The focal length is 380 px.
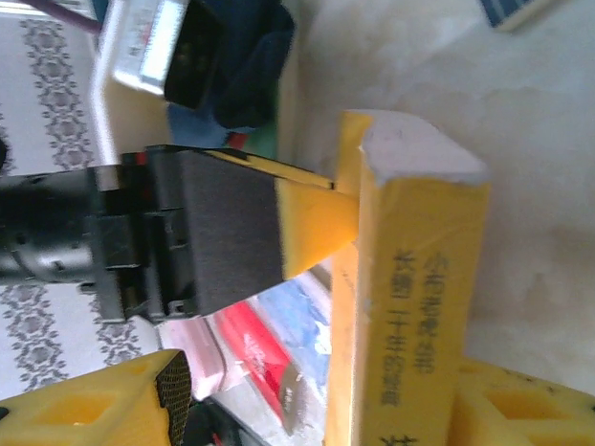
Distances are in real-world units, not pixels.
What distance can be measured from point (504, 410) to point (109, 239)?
0.13 metres

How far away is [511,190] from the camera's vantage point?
128 millimetres

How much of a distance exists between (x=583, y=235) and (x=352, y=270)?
0.07 m

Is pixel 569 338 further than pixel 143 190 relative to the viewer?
No

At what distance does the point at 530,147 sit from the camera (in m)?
0.12

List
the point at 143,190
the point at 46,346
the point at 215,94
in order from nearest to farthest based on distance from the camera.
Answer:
the point at 143,190, the point at 215,94, the point at 46,346

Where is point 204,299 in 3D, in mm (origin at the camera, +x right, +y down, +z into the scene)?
(-33, 27, 133)

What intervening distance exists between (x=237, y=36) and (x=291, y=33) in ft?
0.08

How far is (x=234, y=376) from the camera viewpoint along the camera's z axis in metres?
0.41

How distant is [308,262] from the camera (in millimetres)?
128

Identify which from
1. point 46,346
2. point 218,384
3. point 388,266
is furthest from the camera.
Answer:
point 46,346

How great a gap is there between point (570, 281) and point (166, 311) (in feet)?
0.46

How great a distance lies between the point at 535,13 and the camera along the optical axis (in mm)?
112

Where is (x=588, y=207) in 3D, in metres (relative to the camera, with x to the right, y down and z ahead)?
(0.087, -0.005, 0.111)

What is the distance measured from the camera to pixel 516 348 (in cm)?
13.8

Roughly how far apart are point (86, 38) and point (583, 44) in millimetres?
921

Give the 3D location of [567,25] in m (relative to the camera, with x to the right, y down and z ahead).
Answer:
(0.077, -0.056, 0.106)

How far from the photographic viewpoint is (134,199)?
0.472ft

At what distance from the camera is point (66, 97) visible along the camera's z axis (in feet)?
2.48

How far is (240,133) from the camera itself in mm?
243

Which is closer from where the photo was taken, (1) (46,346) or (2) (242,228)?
(2) (242,228)

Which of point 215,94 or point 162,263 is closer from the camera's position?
point 162,263

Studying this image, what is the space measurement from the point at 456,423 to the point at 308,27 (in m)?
0.19
